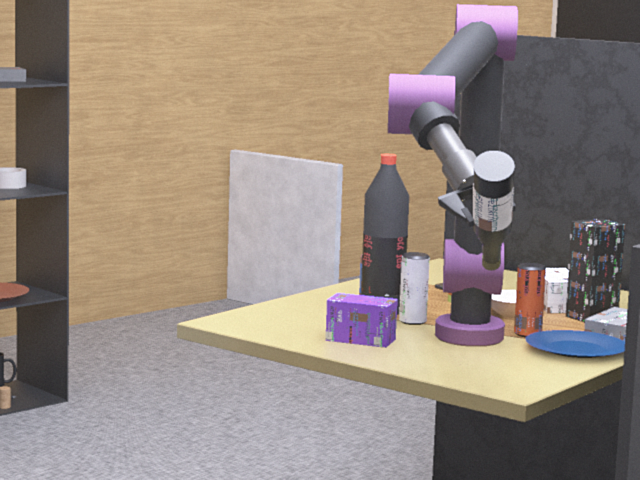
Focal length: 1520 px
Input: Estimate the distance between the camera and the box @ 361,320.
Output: The box @ 361,320 appears at a camera distance of 2.74 metres.
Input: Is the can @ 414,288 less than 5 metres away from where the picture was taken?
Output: yes
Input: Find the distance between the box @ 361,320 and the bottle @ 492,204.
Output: The distance from the box @ 361,320 to the bottle @ 492,204 is 0.55 metres.
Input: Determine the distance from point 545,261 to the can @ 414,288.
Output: In the real scene, point 545,261 and the can @ 414,288 are separated by 0.63 metres, point to point.
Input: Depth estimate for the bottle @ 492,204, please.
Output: The camera's distance to the bottle @ 492,204 comes out to 2.26 metres.
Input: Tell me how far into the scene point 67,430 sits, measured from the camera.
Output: From the lens, point 67,430 is about 4.25 metres away.
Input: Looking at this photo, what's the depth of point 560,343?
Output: Point 560,343 sits 2.79 metres from the camera.
